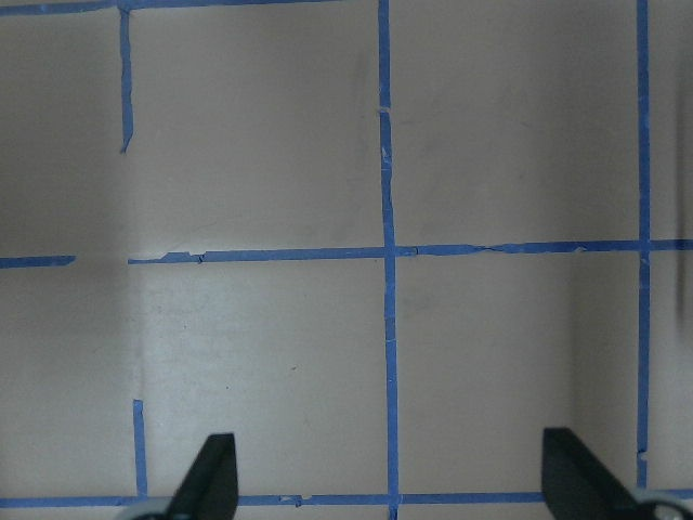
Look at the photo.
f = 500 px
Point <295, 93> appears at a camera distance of 0.467 m.
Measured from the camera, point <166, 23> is 0.467 m away.
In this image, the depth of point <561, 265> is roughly 0.468 m.
